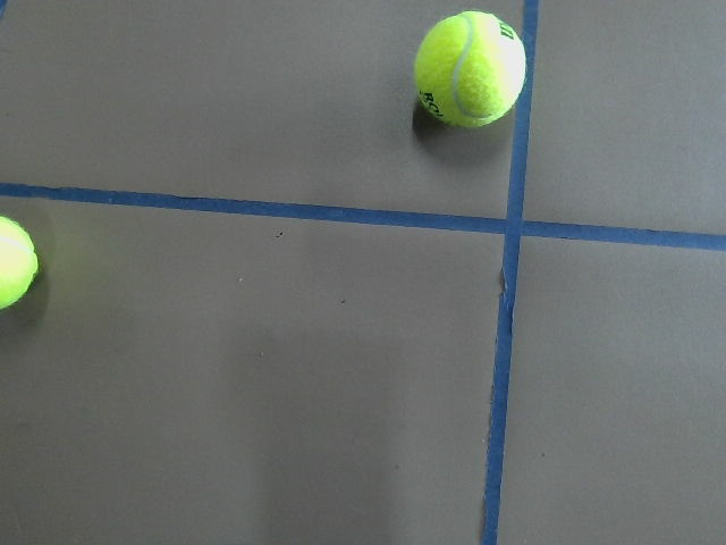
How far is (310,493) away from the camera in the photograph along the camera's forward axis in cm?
35.3

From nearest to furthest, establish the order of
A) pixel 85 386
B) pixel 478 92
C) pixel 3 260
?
pixel 478 92, pixel 3 260, pixel 85 386

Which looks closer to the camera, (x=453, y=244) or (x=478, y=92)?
(x=478, y=92)

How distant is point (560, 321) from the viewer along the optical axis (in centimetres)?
34.5

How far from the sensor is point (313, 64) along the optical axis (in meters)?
0.375

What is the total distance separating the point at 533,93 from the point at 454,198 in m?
0.089

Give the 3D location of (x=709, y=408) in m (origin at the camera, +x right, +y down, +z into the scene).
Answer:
(0.219, 0.087, 0.332)

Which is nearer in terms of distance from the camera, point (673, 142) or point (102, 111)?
point (673, 142)

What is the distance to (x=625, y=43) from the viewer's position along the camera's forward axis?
353 mm

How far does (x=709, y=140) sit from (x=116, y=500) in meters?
0.471

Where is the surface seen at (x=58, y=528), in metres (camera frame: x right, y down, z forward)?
(-0.216, 0.182, 0.369)

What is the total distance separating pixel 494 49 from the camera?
29.8 cm

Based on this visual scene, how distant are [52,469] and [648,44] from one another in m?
0.507

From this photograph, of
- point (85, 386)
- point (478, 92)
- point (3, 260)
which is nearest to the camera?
point (478, 92)

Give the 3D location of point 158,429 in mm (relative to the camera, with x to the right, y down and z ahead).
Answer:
(-144, 111, 367)

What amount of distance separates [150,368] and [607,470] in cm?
31.5

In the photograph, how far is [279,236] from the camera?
0.369 meters

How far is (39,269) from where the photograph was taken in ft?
1.265

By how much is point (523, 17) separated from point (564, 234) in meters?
0.153

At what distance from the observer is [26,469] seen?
375mm

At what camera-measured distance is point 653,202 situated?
0.344 metres

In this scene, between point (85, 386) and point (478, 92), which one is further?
point (85, 386)

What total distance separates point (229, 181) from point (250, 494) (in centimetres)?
21.8
